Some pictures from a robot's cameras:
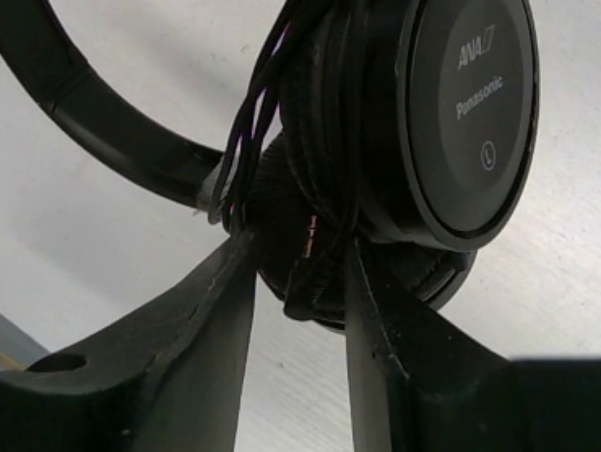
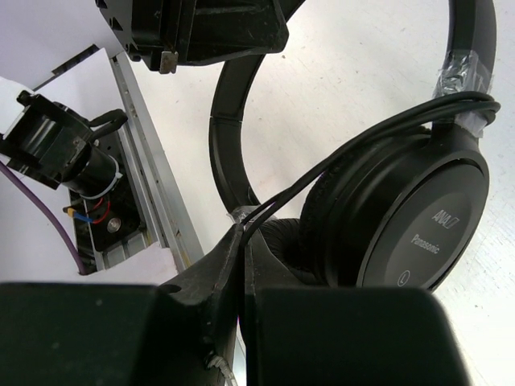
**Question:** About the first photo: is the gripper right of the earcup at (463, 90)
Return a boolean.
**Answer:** false

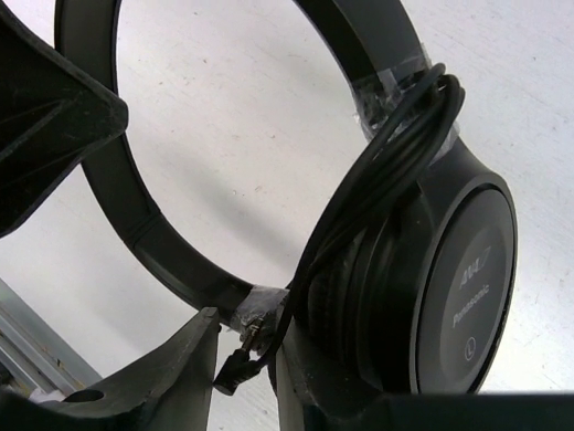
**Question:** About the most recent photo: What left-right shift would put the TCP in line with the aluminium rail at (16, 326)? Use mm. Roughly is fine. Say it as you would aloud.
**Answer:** two hundred twenty millimetres left

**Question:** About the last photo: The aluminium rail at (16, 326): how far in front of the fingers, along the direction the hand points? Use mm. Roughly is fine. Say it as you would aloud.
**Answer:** one hundred twenty-four millimetres

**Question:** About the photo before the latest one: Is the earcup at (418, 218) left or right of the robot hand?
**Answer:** right

